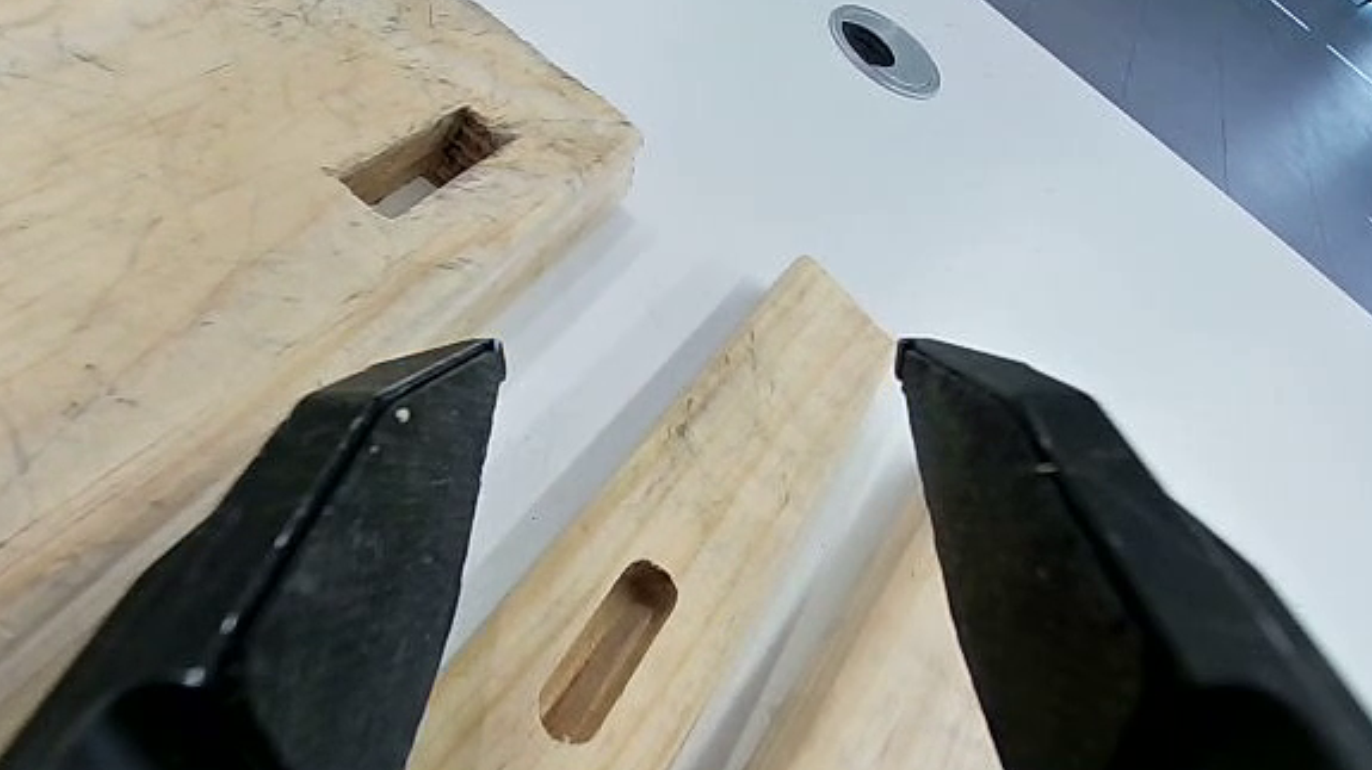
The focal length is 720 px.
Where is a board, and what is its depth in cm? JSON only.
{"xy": [559, 718], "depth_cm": 10.8}
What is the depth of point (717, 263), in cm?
20.3
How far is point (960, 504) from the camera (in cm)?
8.3
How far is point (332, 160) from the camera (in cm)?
13.5
